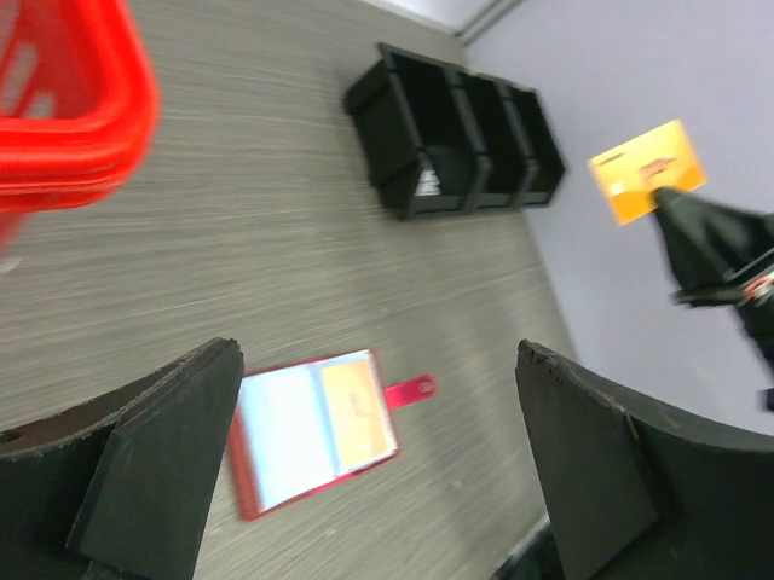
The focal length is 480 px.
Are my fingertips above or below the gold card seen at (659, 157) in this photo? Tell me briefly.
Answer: In the photo, the fingertips are below the gold card seen at (659, 157).
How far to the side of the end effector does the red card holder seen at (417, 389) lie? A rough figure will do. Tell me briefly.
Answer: Just about 3 cm right.
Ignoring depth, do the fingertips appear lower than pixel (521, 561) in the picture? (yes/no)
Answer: No.
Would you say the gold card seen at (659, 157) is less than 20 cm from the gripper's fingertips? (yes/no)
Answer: no
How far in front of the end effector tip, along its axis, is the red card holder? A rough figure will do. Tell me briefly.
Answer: Approximately 14 cm.
